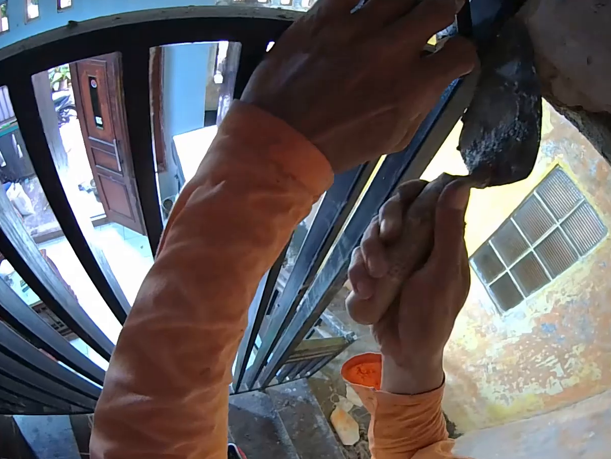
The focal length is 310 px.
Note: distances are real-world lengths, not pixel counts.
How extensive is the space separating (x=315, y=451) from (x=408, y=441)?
1.416 m

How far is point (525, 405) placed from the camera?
1.214 m

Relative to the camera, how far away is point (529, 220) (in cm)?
117.5

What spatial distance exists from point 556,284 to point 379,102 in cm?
145.9

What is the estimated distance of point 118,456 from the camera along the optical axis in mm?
128

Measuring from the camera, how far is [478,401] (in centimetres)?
152.7

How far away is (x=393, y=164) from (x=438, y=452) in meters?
0.337

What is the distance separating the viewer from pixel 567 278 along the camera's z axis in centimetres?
99.4

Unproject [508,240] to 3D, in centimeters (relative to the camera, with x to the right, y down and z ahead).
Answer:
(100.0, 3.1, 131.4)

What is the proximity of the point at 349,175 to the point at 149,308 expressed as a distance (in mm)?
230

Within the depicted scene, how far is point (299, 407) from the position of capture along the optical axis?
1492mm

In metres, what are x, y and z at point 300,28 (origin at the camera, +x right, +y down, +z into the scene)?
(-0.003, -0.108, 0.142)

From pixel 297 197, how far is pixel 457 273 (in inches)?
4.96

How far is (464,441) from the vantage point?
1503 mm

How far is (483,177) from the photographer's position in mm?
224

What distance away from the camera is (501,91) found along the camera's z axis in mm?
208

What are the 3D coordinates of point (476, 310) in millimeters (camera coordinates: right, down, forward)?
(966, 436, 1533)
